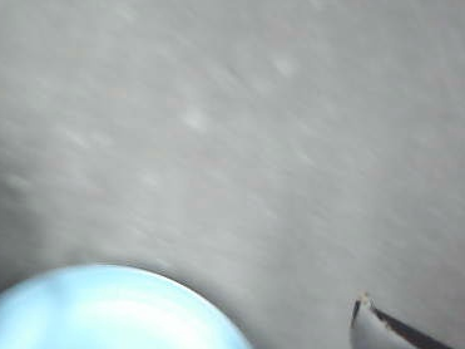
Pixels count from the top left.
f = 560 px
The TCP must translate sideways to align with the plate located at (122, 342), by 2.1 cm left.
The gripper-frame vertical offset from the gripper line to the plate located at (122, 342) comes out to 13.4 cm down.
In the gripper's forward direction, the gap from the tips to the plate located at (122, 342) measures 18.2 cm.
